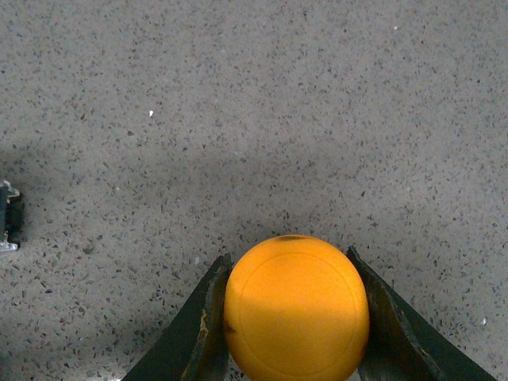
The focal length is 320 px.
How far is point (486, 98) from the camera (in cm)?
21.0
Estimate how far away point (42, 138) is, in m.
0.17
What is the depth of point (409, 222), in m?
0.18
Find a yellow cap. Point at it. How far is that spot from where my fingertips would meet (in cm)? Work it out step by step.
Where the fingertips would meet: at (281, 261), depth ≈ 10.2 cm
Yellow cap: at (297, 309), depth ≈ 7.7 cm
Ahead = object depth − fingertip depth = 7.7 − 10.2 = -2.5 cm
Right of the fingertips ≈ 0.2 cm
Down from the fingertips ≈ 0.6 cm
Distance = √(ahead² + right² + down²) = √((-2.5)² + 0.2² + 0.6²) = 2.6 cm
